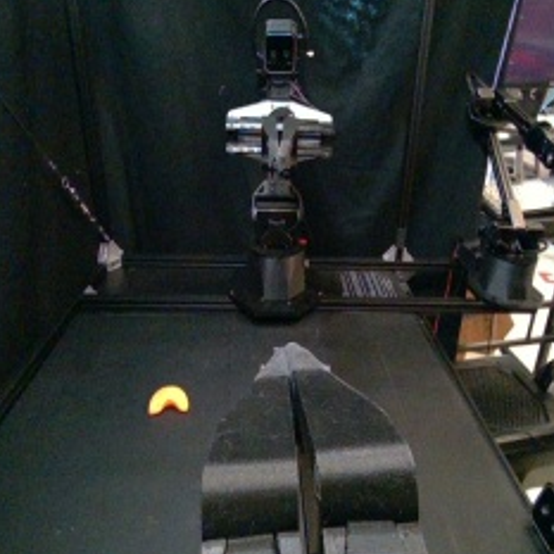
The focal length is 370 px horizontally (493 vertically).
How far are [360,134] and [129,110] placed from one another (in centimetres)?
62.4

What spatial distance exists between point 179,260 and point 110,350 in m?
0.344

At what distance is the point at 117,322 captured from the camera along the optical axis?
870mm

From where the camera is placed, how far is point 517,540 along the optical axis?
0.460 m

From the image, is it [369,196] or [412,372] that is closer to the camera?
[412,372]

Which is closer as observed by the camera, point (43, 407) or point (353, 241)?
point (43, 407)

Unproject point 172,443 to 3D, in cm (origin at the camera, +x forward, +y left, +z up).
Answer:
(58.3, 16.6, -19.7)

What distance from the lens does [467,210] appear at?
3.427 ft

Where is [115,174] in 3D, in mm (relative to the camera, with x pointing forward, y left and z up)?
(1027, 448, 212)

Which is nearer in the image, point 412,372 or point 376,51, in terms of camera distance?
point 412,372

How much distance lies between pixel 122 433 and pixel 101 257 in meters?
0.561

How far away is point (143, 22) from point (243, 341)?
0.660 meters

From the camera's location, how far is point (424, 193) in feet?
3.548

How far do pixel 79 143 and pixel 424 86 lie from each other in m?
0.906

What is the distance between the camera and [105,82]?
38.32 inches

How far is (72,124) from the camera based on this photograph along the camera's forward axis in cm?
91.9

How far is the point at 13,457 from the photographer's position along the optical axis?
1.873 ft

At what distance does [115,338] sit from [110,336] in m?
0.014

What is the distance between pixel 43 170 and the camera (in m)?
0.812

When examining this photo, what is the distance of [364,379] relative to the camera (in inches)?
27.42

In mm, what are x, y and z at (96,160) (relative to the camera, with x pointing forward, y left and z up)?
(996, 486, 234)
